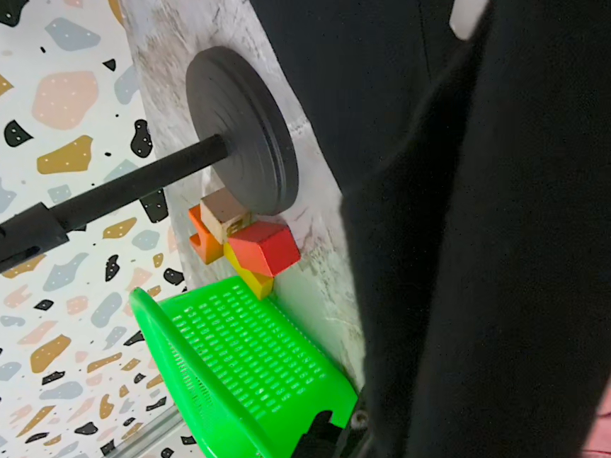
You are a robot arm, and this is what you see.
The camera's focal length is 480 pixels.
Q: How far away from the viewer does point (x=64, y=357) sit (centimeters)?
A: 75.0
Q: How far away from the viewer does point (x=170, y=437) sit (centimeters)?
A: 103.3
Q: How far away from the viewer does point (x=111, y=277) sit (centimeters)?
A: 71.0
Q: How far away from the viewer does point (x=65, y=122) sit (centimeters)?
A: 53.5
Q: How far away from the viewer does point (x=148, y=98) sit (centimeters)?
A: 51.2
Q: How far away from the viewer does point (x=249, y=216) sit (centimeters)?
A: 43.7
